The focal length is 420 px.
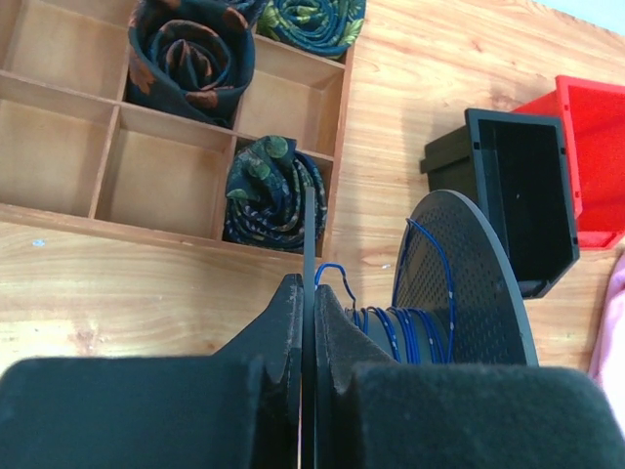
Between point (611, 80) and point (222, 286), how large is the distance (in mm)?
607

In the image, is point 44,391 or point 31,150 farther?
point 31,150

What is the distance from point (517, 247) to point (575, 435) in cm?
47.5

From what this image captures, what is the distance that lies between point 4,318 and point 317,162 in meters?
0.26

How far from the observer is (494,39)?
50.6 centimetres

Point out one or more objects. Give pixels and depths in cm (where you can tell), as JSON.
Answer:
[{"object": "wooden compartment tray", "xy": [38, 147], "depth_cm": 30.7}, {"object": "thin dark blue cable", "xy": [407, 333]}]

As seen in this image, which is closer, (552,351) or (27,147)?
(27,147)

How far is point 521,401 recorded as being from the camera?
3.2 centimetres

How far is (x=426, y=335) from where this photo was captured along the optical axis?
165 millimetres

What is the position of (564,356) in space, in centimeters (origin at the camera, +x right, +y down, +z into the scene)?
(29.7, 14.3, 49.0)

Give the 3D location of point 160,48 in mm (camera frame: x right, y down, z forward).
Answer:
(-109, -133, 302)

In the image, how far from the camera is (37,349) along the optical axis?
29.5cm

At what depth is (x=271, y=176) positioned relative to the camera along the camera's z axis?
303mm

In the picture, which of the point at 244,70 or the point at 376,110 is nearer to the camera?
the point at 244,70

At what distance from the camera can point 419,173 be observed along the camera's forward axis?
440 mm

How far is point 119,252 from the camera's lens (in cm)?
32.3

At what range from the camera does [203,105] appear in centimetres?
30.3

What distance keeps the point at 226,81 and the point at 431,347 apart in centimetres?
25.3
